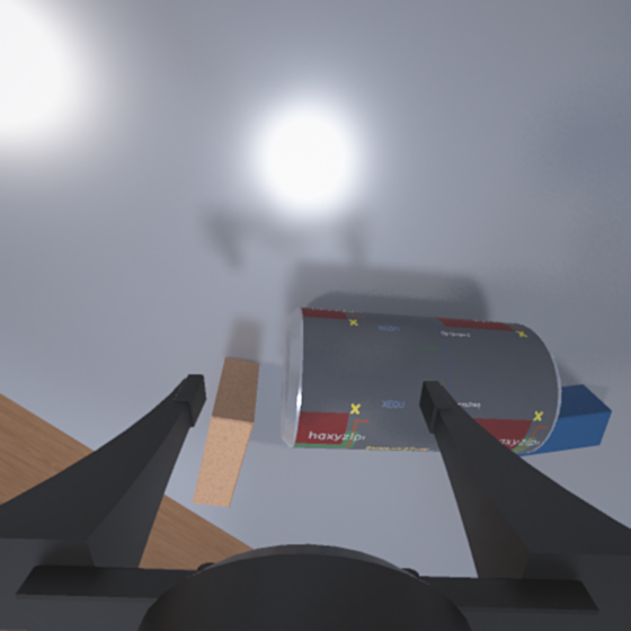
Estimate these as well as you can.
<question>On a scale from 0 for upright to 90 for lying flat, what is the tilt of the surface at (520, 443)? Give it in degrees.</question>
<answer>76</answer>
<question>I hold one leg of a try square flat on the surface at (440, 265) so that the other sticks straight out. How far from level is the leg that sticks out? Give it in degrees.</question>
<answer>90</answer>
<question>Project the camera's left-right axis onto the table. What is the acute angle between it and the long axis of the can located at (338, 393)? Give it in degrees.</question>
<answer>7</answer>
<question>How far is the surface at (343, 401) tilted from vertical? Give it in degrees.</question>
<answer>69</answer>
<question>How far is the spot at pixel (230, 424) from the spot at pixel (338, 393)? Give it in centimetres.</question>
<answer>5.7</answer>
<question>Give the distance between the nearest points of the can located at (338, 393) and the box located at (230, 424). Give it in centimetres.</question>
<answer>1.3</answer>
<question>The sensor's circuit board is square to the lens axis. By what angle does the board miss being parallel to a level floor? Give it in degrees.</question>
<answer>29</answer>
